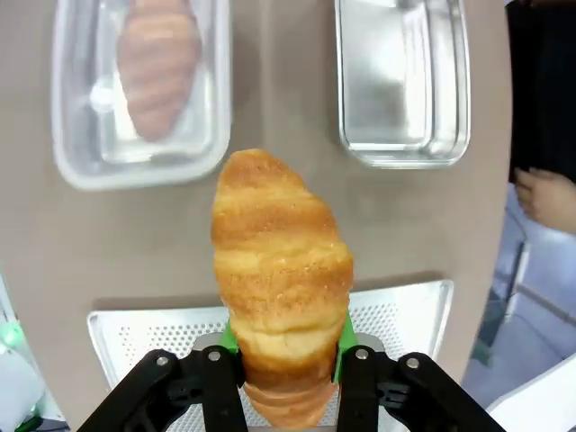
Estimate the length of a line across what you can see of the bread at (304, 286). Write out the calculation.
Actual span ≈ 4.7 cm
Edge pixels: (219, 292), (352, 283)
Span in pixels = √((352 - 219)² + (292 - 283)²) = 133 px
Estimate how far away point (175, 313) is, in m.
0.304
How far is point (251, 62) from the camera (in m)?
0.258
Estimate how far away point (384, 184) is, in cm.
31.0
